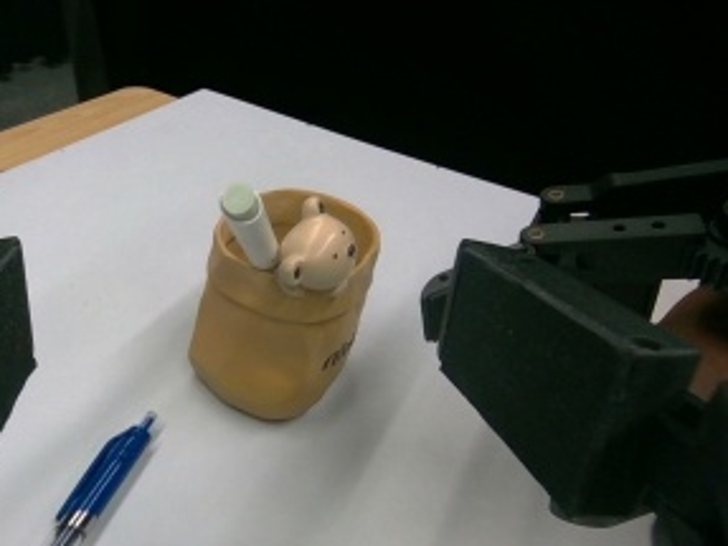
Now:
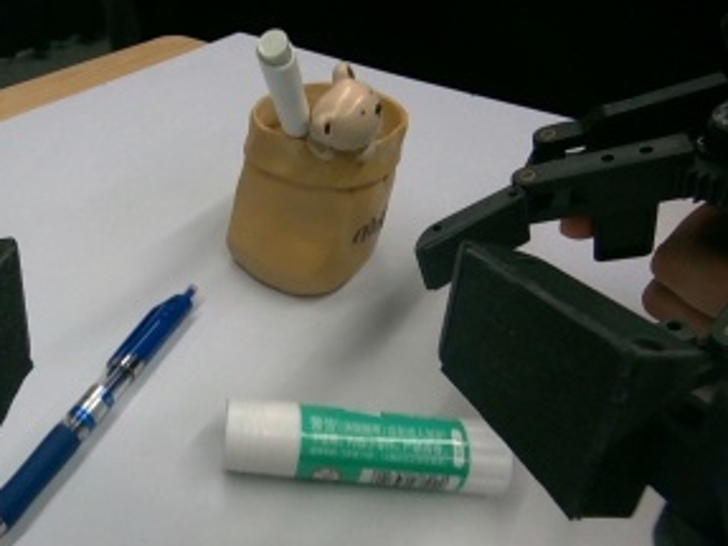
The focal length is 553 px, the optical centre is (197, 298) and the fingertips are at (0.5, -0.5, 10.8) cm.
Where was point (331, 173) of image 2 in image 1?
[300, 308]
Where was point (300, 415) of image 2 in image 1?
out of view
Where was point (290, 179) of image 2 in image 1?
[257, 309]
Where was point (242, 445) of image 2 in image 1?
out of view
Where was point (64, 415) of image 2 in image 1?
out of view
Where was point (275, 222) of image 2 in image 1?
[241, 348]
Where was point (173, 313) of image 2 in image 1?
[130, 451]
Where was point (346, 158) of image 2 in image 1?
[317, 295]
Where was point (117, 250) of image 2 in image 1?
[71, 361]
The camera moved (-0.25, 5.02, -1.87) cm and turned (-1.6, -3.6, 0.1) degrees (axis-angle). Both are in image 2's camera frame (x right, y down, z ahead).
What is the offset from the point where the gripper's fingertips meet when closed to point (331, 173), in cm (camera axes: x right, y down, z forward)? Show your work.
In image 1: (300, 308)
Lens distortion: small
Corrected for the turn = (300, 308) rotated by (1.6, 3.6, -0.1) degrees = (336, 292)
Disparity in y = 292 − 173 = 119 px
Pixels from centre = 292 − 298 = -6 px
Depth = (focal length × move down − pixels from centre × move ahead) / disparity = (553 × 5.02 − (-6) × (-1.87)) / 119 = (2776.06 − 11.22) / 119 = 2764.84 / 119 = 23.2 cm
Right of the camera = (x − centre x) × depth / focal length = (331 − 197) × 23.2 / 553 = 5.6 cm
Down from the camera = (y − centre y) × depth / focal length = (173 − 298) × 23.2 / 553 = -5.2 cm
Offset = (right, down, depth) − fingertips = (5.6, -5.2, 23.2) − (0.5, -0.5, 10.8) = (5.1, -4.7, 12.4) cm
Between the fingers? no
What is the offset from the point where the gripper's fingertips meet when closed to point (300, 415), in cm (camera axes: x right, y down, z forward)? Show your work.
In image 1: out of view, so can't triangulate
Depth by eye ≈ 19.1 cm
Right of the camera = (x − centre x) × depth / focal length = (300 − 197) × 19.1 / 553 = 3.6 cm
Down from the camera = (y − centre y) × depth / focal length = (415 − 298) × 19.1 / 553 = 4.0 cm
Offset = (right, down, depth) − fingertips = (3.6, 4.0, 19.1) − (0.5, -0.5, 10.8) = (3.1, 4.5, 8.3) cm
Between the fingers? no
